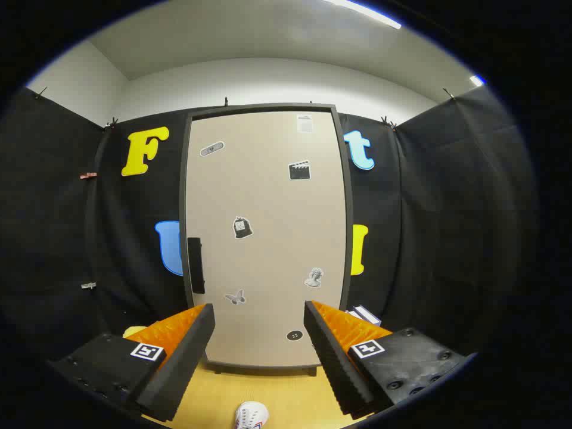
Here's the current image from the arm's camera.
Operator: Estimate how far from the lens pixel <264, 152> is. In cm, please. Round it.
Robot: Roughly 42 cm
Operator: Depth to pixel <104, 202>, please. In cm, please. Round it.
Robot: Roughly 71 cm
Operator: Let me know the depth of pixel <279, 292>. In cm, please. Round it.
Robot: Roughly 40 cm
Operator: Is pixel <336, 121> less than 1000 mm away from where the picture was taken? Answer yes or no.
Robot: Yes
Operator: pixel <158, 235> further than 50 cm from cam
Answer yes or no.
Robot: Yes
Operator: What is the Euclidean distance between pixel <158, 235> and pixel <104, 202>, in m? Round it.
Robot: Roughly 0.41 m
